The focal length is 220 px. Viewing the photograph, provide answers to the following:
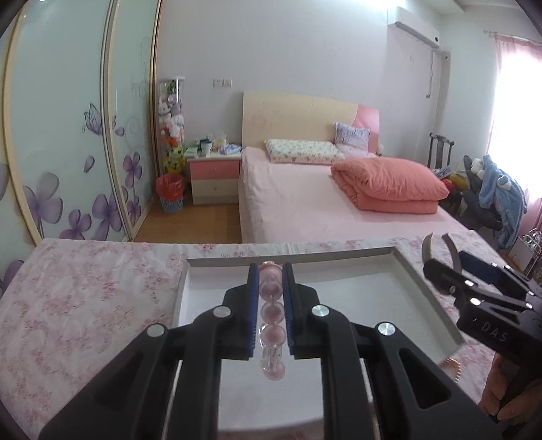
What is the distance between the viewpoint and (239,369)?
0.179 metres

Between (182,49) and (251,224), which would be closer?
(251,224)

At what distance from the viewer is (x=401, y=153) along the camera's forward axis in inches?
92.47

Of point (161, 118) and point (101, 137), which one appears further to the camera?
point (161, 118)

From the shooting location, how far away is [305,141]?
1.938 meters

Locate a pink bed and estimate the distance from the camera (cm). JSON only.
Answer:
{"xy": [325, 202], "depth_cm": 118.8}

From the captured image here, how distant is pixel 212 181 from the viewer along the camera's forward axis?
1829 millimetres

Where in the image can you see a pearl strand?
(453, 366)

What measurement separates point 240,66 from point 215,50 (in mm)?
302

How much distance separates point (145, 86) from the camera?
1400 mm

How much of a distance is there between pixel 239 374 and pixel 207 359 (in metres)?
0.165

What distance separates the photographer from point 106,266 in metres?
0.270

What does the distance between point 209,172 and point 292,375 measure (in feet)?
5.861

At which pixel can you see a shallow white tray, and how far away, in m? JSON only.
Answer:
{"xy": [423, 294], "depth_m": 0.242}

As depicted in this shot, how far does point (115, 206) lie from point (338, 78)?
7.542 ft

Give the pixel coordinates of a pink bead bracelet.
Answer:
[270,311]

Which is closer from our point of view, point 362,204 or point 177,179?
point 362,204

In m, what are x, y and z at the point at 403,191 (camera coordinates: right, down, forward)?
(0.747, -0.161, 1.050)

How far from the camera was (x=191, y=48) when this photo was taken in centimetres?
144.0

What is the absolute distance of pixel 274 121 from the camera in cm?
189.6

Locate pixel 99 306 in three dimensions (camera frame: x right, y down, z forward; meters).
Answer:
(-0.232, 0.118, 0.207)
